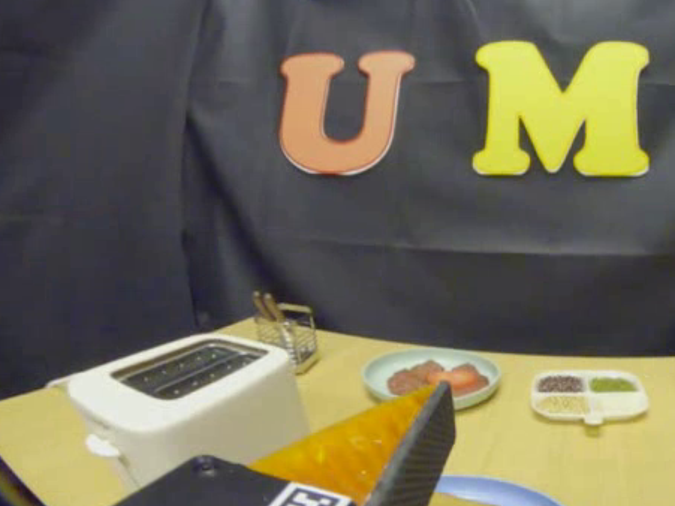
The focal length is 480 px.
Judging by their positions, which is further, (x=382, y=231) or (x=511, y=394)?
(x=382, y=231)

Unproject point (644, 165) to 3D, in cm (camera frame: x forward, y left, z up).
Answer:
(76.2, -57.5, 18.7)

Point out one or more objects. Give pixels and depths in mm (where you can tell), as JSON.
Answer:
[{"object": "small wire holder", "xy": [289, 330]}, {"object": "white toaster", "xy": [192, 397]}, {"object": "divided white dish", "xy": [590, 395], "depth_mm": 571}]

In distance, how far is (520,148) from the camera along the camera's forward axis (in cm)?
88.0

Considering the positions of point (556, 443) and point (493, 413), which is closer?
point (556, 443)

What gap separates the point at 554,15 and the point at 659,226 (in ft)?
1.82

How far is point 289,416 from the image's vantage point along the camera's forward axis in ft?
1.41

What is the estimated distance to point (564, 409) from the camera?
55.1 centimetres

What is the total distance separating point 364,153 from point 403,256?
26.4 centimetres

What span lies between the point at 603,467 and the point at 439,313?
0.58 m

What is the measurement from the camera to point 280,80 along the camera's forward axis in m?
1.13

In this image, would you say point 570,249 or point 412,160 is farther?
point 412,160

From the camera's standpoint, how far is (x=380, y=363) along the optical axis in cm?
76.7

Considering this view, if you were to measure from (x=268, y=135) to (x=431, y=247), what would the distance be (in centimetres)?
49.7

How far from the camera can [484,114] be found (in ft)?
2.97

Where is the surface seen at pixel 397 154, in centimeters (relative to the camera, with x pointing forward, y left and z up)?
(99.8, -12.4, 23.4)

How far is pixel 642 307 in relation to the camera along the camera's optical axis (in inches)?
31.10

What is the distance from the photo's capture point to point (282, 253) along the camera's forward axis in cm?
112.0
